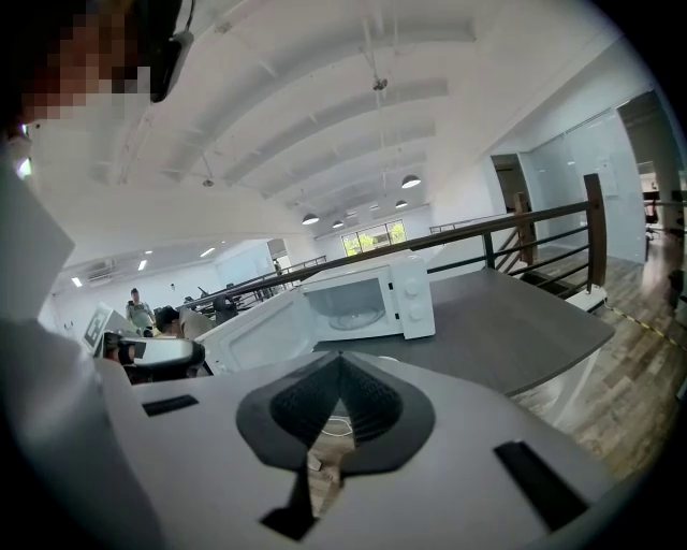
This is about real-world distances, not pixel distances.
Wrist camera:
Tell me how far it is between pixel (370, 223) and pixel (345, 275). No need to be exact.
Close to 6.0 metres.

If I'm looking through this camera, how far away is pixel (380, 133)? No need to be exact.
That's 3.1 metres.

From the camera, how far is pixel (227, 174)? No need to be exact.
Pixel (227, 174) sits about 3.1 metres away.

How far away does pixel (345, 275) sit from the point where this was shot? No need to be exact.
Roughly 0.5 metres.

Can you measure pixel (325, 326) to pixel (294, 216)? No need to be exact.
Roughly 6.0 metres in a straight line.

